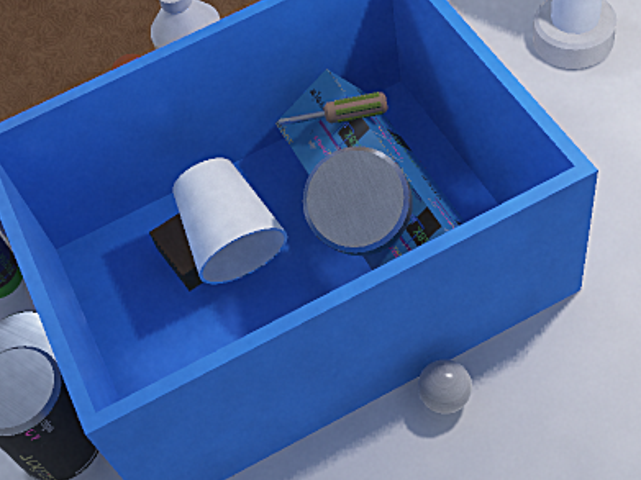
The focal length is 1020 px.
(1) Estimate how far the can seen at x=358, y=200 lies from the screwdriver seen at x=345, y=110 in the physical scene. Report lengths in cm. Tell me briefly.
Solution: Around 10.9 cm.
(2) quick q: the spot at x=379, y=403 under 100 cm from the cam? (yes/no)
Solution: yes
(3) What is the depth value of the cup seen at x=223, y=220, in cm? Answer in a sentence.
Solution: The camera is 83.9 cm from the cup seen at x=223, y=220.
